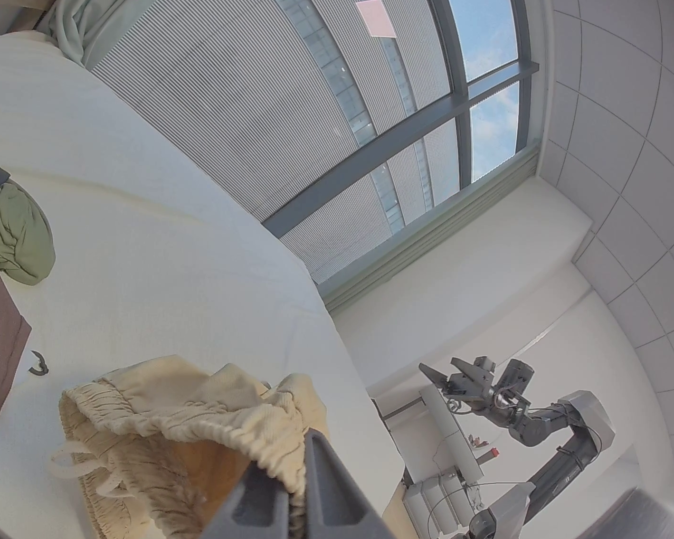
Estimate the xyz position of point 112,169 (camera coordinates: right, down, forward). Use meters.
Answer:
(-0.468, -0.239, 0.383)

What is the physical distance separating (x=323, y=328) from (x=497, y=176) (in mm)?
2031

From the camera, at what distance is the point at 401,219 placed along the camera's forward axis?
2064 mm

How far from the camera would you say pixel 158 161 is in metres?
0.614

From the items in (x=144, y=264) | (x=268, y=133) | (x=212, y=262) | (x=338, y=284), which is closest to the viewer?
(x=144, y=264)

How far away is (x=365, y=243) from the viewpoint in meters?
2.056

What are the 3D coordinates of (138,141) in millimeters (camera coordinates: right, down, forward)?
(-573, -417, 558)

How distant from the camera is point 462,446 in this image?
1.795m

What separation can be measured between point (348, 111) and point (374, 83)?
222 millimetres

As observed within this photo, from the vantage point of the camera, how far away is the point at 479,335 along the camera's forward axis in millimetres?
2393

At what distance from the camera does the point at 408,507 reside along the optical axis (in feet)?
5.405

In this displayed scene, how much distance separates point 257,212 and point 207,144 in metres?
0.532

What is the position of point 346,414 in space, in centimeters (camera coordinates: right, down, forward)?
(4.9, 48.9, 75.7)

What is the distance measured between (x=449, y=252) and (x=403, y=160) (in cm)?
101.2

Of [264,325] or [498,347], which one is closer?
[264,325]

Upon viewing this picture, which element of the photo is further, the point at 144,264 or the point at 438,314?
the point at 438,314

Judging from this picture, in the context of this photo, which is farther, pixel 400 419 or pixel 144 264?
pixel 400 419

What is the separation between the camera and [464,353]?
2371mm

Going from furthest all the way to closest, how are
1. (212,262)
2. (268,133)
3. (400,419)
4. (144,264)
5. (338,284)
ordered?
(400,419) > (338,284) > (268,133) > (212,262) > (144,264)

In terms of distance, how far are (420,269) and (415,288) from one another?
188 millimetres

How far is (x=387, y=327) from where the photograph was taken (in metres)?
2.153

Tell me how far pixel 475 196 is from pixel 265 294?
6.709 feet

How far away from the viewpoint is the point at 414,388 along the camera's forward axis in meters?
2.282
